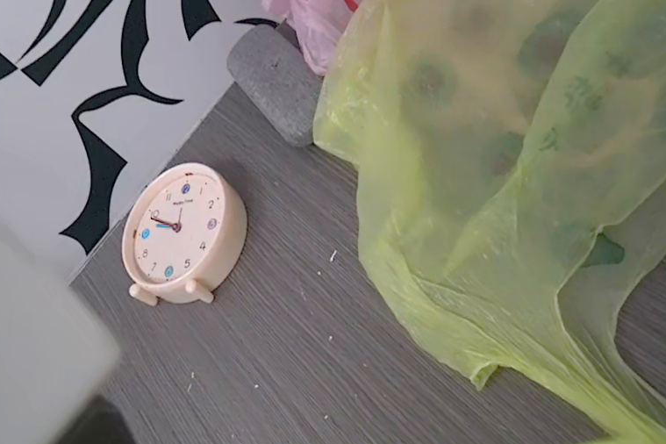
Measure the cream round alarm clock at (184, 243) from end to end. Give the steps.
Actual span ≈ 13.1 cm
Opposite edges: (180, 164), (188, 301)
Span in the image = sqrt((188 - 180)^2 + (301 - 164)^2) = 137 px
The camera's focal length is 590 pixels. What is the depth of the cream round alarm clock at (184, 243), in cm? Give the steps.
Distance from the camera = focal length * actual span / span in the image = 590 * 13.1 / 137 = 56.4 cm
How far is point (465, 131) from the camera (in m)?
0.435
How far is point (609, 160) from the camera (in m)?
0.383
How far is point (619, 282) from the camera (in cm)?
36.5
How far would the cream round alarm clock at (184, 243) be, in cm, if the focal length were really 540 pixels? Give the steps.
Distance from the camera = focal length * actual span / span in the image = 540 * 13.1 / 137 = 51.6 cm
